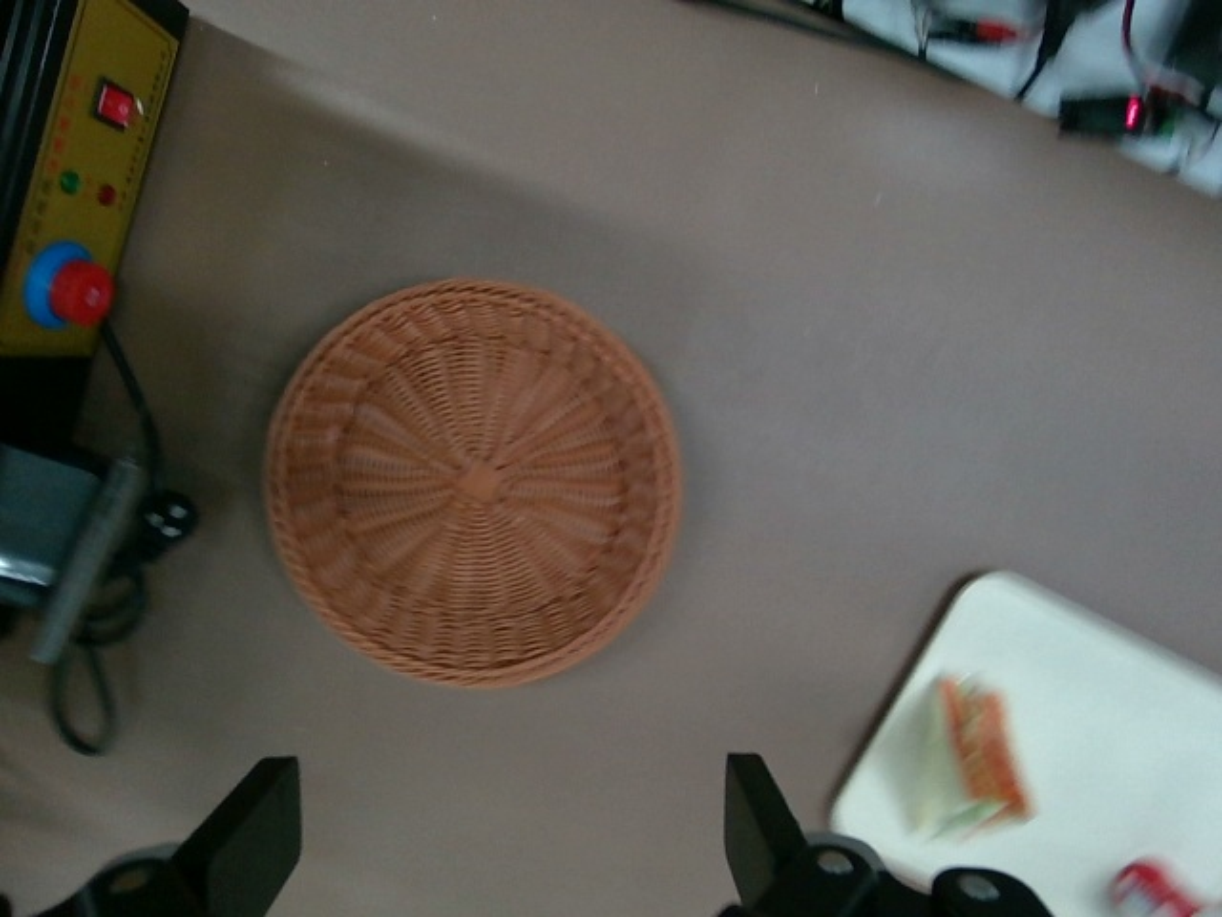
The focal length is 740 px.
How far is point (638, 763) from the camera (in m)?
0.617
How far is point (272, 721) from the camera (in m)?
0.598
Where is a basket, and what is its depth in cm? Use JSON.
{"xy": [472, 482], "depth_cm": 56.5}
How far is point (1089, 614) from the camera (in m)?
0.615
